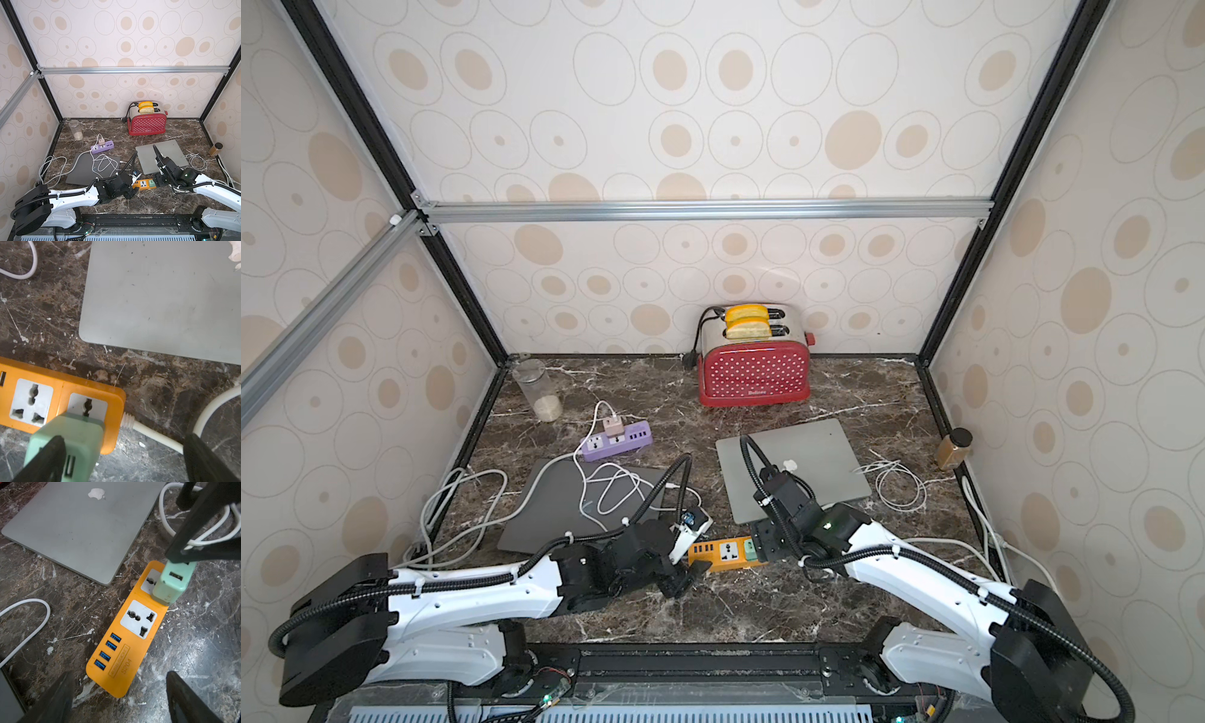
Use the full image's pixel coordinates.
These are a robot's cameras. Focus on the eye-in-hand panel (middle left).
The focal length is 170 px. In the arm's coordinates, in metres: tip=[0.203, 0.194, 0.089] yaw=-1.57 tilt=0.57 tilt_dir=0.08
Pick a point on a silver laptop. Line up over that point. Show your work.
Silver laptop: at (222, 291)
Spot straight below the gripper: (128, 412)
Offset right in the picture: about 0.090 m
Offset up in the picture: about 0.110 m
Picture right, in the arm's axes = (cos(yaw), sin(yaw)) = (cos(-1.57), sin(-1.57)) = (0.001, -1.000)
Picture up, in the arm's axes = (-sin(yaw), cos(yaw)) = (1.000, 0.001)
Move = offset right * picture right + offset up * picture up = 0.090 * (0.001, -1.000) + 0.110 * (1.000, 0.001) = (0.110, -0.090) m
New position = tip + move = (0.203, 0.194) + (0.110, -0.090) = (0.313, 0.104) m
Length of the move = sqrt(0.110^2 + (-0.090)^2) = 0.142 m
Lined up to begin with (within 0.02 m)? 0.142 >= 0.02, so no
